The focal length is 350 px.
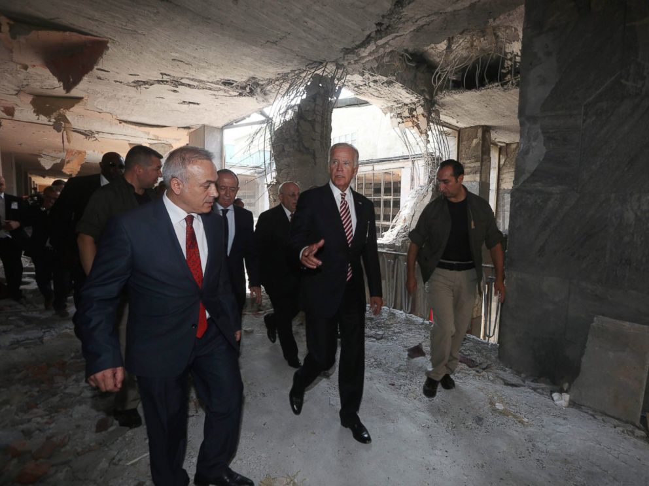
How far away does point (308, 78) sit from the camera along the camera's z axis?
16.1 ft

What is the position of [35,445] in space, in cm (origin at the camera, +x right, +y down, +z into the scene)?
(-196, 137, 239)

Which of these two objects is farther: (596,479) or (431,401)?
(431,401)

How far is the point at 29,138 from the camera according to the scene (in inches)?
317

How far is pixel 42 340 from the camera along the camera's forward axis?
4160 millimetres

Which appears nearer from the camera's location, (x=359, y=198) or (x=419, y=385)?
(x=359, y=198)

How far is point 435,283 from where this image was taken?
3176 millimetres

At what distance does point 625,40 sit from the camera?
2.78 metres

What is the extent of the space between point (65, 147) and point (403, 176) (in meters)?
9.08

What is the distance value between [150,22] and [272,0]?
4.35 feet

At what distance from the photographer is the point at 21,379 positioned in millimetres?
3256

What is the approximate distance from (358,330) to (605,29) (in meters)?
3.14

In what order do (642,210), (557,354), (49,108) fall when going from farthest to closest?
(49,108) > (557,354) > (642,210)

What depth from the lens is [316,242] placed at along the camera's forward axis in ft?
7.89

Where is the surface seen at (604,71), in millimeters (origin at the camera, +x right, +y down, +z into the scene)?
(2289, -1402, 2887)

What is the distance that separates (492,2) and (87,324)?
421 centimetres

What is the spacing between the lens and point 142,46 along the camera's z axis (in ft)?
13.3

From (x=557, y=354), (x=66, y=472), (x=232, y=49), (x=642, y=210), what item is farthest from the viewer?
(x=232, y=49)

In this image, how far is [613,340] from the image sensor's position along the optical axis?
9.20ft

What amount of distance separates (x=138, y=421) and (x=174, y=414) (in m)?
1.07

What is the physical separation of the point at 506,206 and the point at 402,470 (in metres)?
9.43

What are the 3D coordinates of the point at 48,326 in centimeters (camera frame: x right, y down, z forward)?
(-360, 110, 461)

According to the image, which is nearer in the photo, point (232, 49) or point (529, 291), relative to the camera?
point (529, 291)
